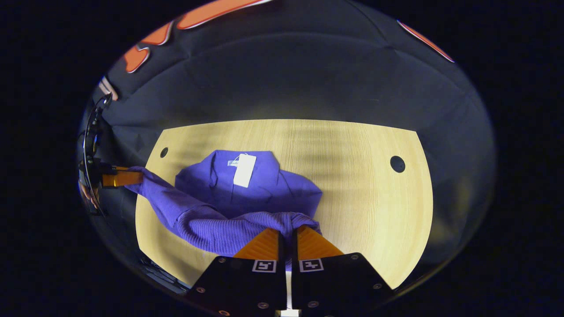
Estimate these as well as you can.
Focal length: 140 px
### Range to the spot at pixel (373, 155)?
33.3 cm.

### Camera-wise, the spot at pixel (379, 90) or the spot at pixel (194, 109), which is closer?
The spot at pixel (379, 90).

### How far does the spot at pixel (386, 152) lie from the point of view of this shot?
33.1 cm.

### I want to know how far the spot at pixel (379, 90) is from the spot at pixel (214, 178).
46.0 cm.

### What depth does the camera see the spot at pixel (228, 127) at?
43.8 cm.

